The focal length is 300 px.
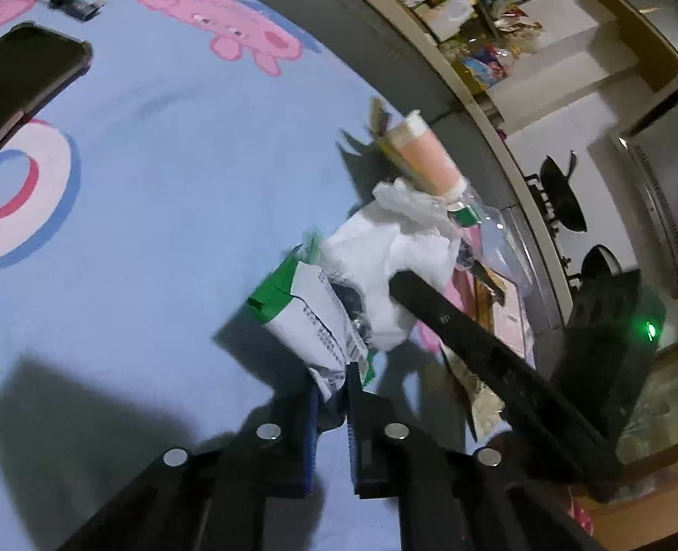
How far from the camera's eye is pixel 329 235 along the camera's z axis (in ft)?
0.609

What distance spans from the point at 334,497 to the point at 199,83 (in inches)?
9.96

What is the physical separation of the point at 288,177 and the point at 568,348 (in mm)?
215

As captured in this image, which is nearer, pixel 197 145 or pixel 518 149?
pixel 197 145

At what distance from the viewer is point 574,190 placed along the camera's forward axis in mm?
1019

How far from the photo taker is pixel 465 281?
329mm

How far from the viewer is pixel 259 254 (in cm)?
14.4

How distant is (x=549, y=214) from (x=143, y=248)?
4.041ft

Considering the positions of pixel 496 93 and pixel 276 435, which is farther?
pixel 496 93

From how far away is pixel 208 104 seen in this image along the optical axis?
0.151 metres

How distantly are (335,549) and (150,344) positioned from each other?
0.435 ft

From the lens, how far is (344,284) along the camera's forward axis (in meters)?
0.154

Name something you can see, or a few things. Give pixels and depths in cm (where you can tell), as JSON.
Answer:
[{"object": "black phone", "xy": [8, 78]}, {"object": "cable plug", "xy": [71, 2]}, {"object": "blue cartoon tablecloth", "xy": [162, 192], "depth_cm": 11.5}]

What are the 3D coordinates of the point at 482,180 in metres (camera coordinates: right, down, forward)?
(0.448, -0.303, 0.841)

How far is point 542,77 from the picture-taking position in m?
0.955

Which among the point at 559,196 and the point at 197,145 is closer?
the point at 197,145

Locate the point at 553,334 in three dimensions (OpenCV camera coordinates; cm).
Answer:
(61.8, 15.8, 69.8)

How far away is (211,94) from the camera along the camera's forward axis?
15.5cm
